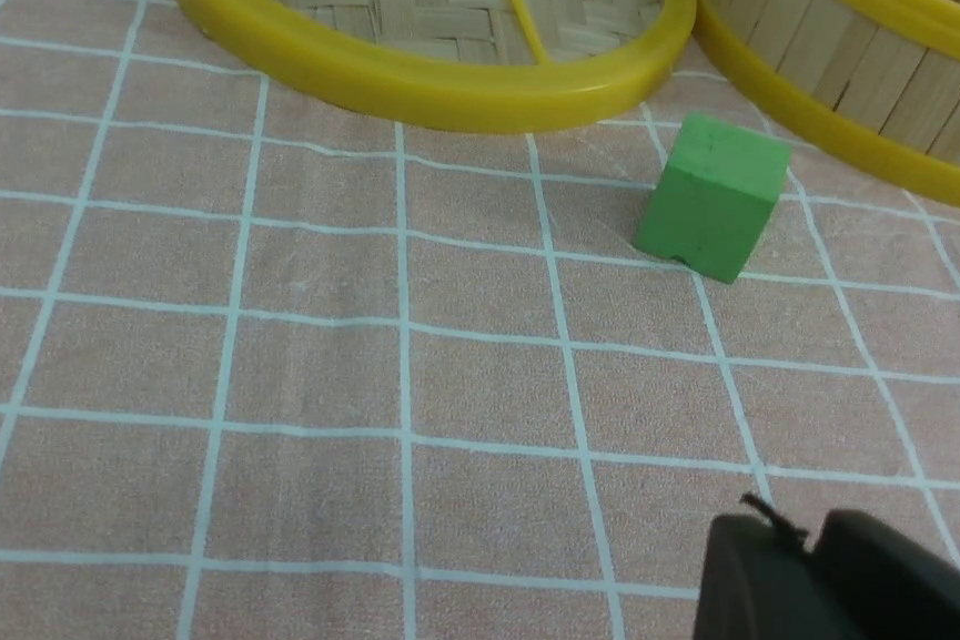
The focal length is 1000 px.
depth at the green cube located at (x=714, y=194) (cm) ... 33
gripper opening for the green cube located at (x=714, y=194) (cm) ... 4
